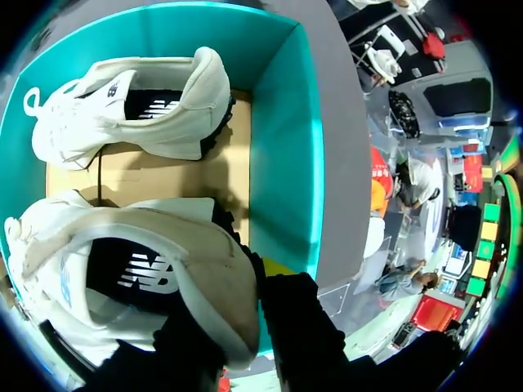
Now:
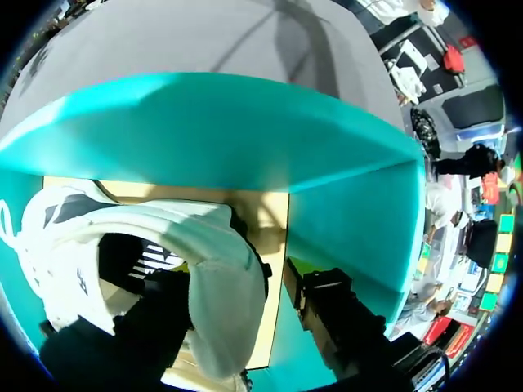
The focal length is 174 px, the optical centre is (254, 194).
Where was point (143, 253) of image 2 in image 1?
[150, 105]
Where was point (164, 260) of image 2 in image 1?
[164, 107]
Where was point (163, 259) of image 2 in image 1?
[164, 106]
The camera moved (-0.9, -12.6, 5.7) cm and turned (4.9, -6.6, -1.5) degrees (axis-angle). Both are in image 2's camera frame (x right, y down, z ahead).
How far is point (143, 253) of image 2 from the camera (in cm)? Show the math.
Match in image 1: (150, 105)
Lens distortion: too large to triangulate
Depth: about 10.2 cm
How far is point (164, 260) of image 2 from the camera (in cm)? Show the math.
Match in image 1: (164, 107)
Lens distortion: too large to triangulate
Depth: about 10.5 cm
